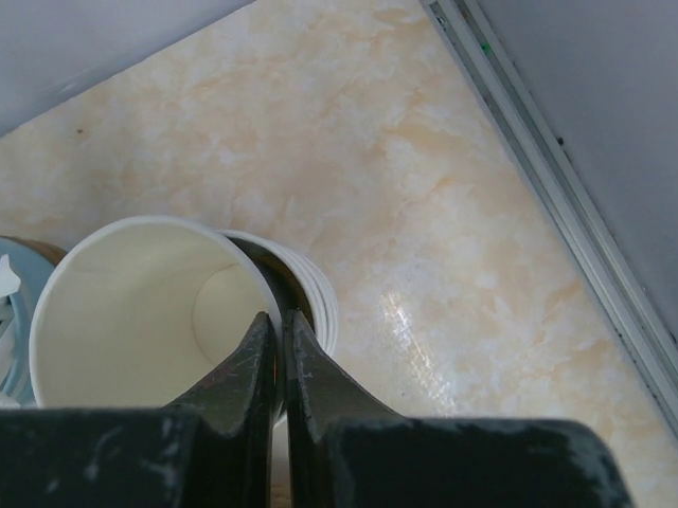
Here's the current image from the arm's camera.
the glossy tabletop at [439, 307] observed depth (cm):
37.6
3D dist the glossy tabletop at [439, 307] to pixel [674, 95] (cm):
21.0
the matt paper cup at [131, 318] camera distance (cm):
17.7
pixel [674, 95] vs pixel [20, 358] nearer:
pixel [20, 358]
